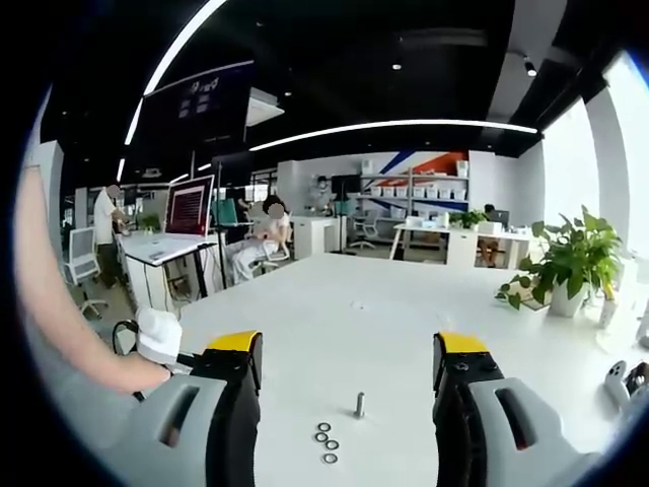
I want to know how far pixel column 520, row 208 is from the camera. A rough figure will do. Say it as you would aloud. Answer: Three hundred seventy-one centimetres.
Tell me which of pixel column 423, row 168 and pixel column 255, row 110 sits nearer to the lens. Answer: Pixel column 255, row 110.
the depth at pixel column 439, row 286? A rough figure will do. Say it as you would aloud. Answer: Seventy-six centimetres.
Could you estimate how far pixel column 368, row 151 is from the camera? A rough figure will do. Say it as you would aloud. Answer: Five hundred seventy-four centimetres.
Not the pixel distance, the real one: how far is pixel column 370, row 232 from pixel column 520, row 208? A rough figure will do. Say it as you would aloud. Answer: Three hundred ninety-nine centimetres.
